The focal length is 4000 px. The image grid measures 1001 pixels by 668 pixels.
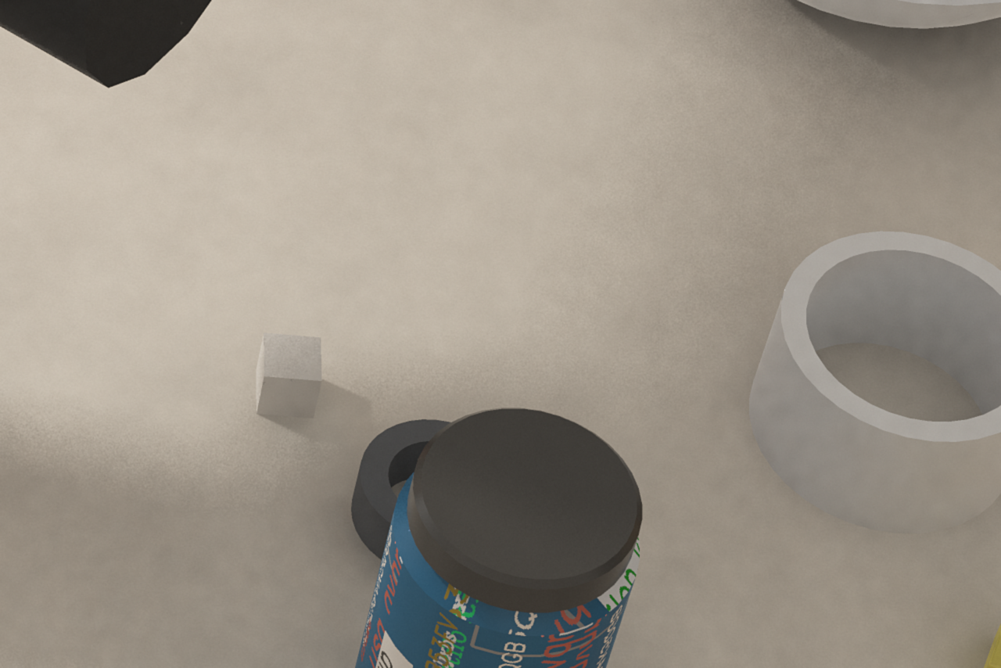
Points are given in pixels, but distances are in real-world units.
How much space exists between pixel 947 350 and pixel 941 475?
0.262 ft

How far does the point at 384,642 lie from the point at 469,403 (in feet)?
0.58

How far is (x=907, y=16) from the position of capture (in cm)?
144.8

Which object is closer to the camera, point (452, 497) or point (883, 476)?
point (452, 497)

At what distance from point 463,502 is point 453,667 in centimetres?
5.0

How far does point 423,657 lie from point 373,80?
32.9cm

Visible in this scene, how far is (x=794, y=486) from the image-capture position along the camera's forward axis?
1.34 metres

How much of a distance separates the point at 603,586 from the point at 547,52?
36.1cm

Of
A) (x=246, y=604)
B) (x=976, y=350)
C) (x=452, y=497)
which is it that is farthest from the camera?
(x=976, y=350)

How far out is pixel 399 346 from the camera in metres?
1.35

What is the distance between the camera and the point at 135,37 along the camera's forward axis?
1.17 metres

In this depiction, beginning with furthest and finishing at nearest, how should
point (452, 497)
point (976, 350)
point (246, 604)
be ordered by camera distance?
point (976, 350) > point (246, 604) > point (452, 497)

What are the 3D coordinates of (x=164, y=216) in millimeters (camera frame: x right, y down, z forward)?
(-115, -40, 1372)

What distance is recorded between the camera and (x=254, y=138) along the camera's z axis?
4.608 ft

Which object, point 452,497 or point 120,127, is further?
point 120,127

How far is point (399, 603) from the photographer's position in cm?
116.3

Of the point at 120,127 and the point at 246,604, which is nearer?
the point at 246,604

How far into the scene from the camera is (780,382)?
4.353 ft

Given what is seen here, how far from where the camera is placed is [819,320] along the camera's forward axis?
136.9 centimetres

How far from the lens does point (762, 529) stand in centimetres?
132.6

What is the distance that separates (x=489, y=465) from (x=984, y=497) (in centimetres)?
24.8

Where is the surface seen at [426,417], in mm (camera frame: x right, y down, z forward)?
(-25, 28, 1333)

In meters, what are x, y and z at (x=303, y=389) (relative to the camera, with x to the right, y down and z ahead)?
(-0.065, 0.018, 1.313)
